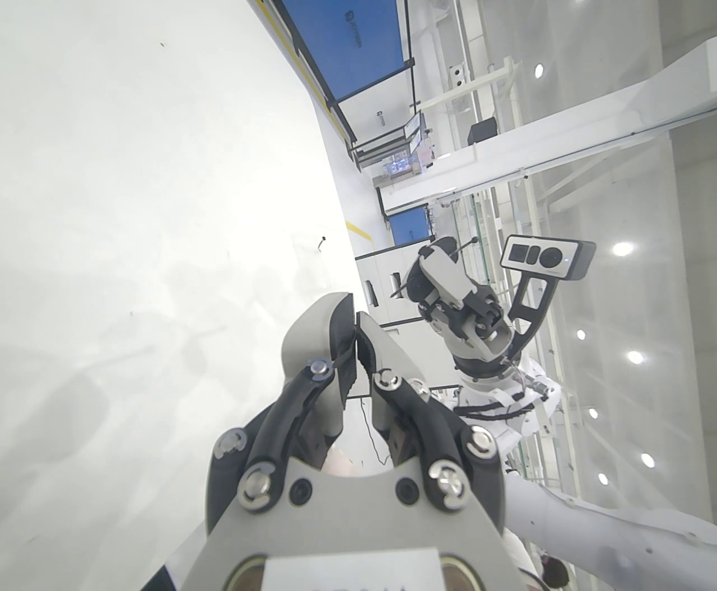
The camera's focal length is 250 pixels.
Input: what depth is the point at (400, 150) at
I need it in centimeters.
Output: about 283 centimeters
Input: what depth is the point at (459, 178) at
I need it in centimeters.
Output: about 302 centimeters
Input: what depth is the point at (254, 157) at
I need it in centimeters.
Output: about 30 centimeters
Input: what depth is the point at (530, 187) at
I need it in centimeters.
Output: about 352 centimeters
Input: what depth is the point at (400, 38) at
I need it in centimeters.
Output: about 177 centimeters
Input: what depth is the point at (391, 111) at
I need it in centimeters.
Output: about 245 centimeters
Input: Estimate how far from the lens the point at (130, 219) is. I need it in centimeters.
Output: about 16 centimeters
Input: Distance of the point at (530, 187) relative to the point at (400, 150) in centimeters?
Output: about 209 centimeters
